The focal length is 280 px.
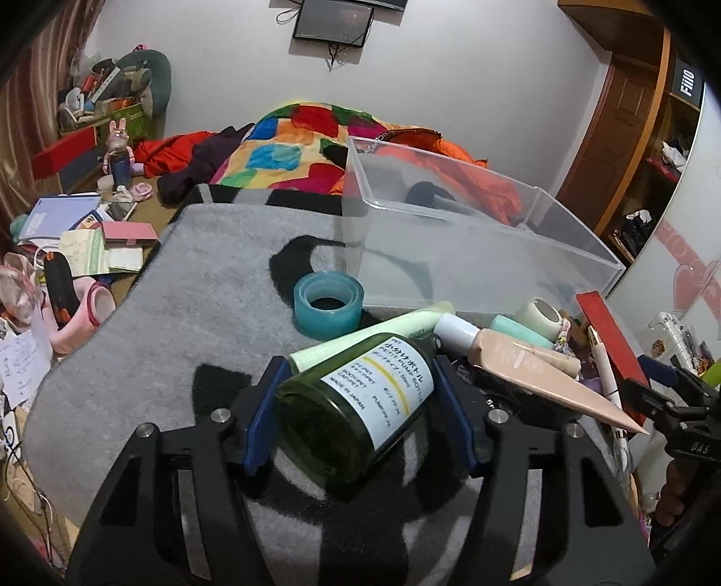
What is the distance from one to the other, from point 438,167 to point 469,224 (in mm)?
161

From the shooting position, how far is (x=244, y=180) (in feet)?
1.642

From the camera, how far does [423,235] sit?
0.466 ft

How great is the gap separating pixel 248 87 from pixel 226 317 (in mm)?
1743

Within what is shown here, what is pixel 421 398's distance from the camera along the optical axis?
9.3 cm

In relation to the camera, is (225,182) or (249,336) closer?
(249,336)

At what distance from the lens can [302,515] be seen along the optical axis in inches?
3.01

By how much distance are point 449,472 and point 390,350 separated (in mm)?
66

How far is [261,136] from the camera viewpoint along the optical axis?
2.088 feet

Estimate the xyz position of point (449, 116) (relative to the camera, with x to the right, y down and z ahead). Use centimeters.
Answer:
(59.5, -117.0, 151.6)

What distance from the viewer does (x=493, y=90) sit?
135.9cm

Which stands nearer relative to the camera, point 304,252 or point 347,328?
point 347,328

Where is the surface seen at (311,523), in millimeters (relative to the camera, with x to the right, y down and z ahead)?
(-18, 86, 74)

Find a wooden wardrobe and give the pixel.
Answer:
[631,135]

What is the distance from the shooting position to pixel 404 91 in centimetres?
138.0

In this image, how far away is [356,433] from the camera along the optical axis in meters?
0.070

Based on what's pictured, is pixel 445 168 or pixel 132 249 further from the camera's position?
pixel 132 249

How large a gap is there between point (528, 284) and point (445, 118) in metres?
1.827
